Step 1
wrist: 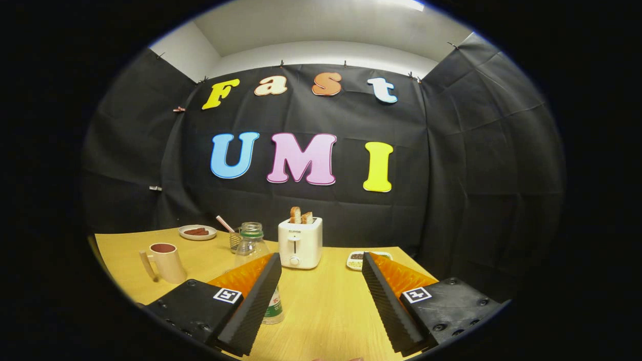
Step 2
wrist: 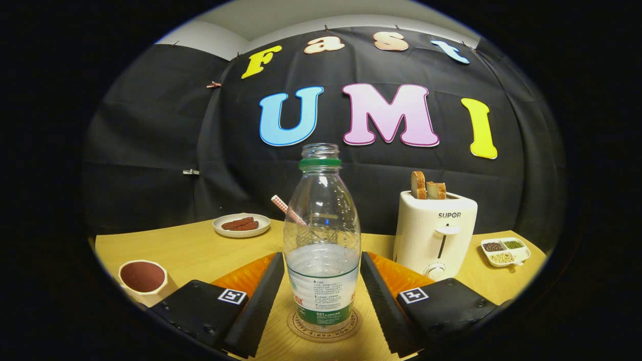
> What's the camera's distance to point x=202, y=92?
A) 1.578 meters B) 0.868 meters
B
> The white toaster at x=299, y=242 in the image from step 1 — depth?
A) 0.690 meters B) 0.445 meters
B
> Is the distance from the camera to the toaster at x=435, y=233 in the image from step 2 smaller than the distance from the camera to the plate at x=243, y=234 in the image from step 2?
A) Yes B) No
A
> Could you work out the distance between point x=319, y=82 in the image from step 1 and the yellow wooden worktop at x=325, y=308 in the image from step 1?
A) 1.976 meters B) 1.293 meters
B
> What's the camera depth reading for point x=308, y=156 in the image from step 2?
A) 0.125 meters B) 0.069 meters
A
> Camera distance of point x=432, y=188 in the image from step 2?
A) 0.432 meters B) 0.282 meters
B
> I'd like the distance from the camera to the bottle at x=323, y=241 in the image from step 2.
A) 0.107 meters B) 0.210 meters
A
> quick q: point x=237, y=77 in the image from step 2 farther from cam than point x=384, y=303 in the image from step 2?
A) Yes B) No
A
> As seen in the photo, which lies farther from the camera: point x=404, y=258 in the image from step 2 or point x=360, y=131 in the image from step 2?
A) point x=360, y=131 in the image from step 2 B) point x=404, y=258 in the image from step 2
A
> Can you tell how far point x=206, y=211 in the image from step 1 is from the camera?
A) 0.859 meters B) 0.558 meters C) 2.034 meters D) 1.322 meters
A
